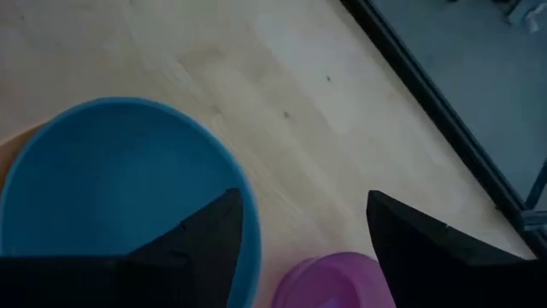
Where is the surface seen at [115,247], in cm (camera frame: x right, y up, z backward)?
(-11.5, -6.6, -19.7)

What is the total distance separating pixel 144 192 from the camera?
19.7 cm

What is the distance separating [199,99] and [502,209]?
1.372ft

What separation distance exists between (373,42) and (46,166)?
35.9 centimetres

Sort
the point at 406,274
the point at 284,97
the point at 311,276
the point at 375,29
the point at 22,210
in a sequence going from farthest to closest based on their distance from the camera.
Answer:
the point at 375,29 > the point at 284,97 > the point at 311,276 > the point at 22,210 > the point at 406,274

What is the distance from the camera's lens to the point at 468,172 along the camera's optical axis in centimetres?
36.8

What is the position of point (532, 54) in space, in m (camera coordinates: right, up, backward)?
(1.783, 0.699, -1.910)

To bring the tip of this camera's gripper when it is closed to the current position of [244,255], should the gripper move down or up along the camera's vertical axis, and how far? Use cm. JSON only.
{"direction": "down", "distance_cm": 4.7}

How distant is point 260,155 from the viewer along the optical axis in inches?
10.71

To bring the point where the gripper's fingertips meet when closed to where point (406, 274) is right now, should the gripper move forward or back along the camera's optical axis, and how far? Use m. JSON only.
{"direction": "back", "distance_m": 0.032}

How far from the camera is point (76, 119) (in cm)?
15.9

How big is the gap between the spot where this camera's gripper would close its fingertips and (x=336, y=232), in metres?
0.191

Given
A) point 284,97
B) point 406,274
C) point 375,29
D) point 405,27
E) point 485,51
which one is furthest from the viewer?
point 485,51

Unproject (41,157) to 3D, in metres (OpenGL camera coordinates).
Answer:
(-0.135, -0.002, -0.158)

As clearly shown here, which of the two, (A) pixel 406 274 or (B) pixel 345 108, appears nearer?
(A) pixel 406 274

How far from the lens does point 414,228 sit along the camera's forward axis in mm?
72

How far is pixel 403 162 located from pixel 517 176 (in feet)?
5.859

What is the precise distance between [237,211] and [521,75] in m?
2.443

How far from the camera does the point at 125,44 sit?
249 mm

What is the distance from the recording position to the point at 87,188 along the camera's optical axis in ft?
0.598

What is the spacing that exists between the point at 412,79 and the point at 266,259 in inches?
11.18

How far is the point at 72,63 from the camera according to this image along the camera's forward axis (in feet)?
0.759

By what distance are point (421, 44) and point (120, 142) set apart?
5.772 feet

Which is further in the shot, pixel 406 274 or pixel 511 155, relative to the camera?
pixel 511 155

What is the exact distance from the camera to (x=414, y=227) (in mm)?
73

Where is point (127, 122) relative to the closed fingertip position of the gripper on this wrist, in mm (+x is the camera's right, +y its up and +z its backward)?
(-103, 39, -64)

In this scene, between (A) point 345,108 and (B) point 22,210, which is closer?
(B) point 22,210
